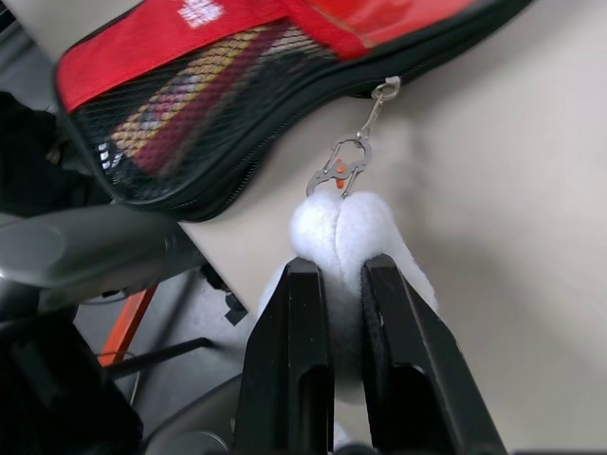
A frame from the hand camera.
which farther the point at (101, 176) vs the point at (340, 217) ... the point at (101, 176)
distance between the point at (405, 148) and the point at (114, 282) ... 342 mm
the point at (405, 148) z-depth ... 175 mm
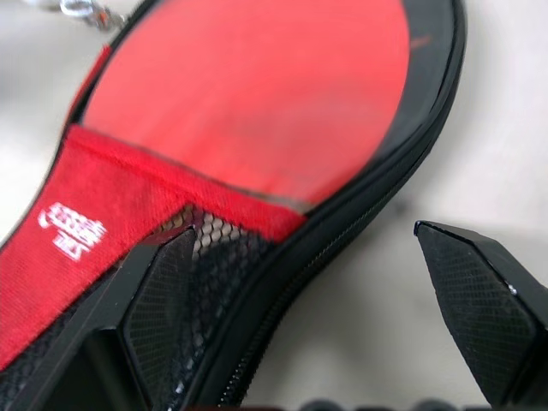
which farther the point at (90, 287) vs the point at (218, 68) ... the point at (218, 68)
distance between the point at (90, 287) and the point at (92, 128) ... 82 mm
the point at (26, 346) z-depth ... 118 mm
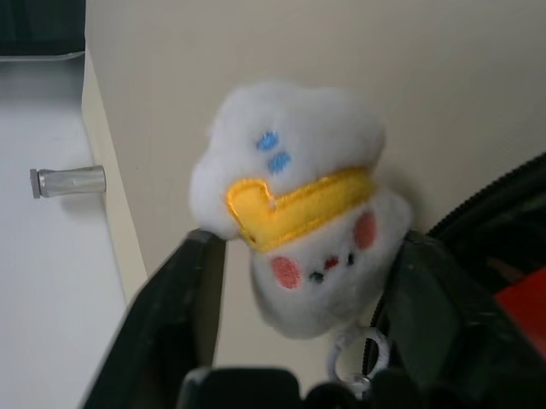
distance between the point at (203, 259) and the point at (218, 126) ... 36 mm
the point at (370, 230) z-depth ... 82 mm
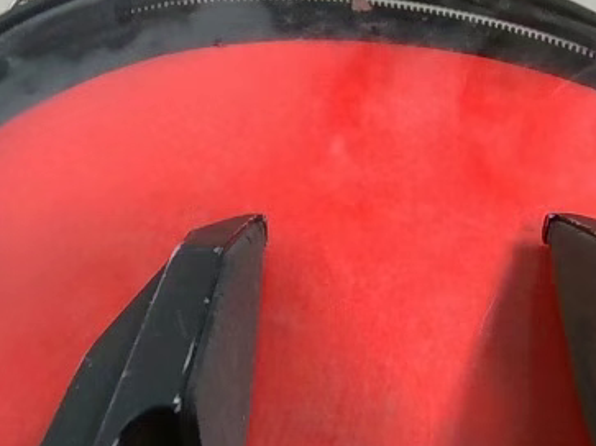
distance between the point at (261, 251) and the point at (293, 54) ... 51 mm
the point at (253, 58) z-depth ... 138 mm
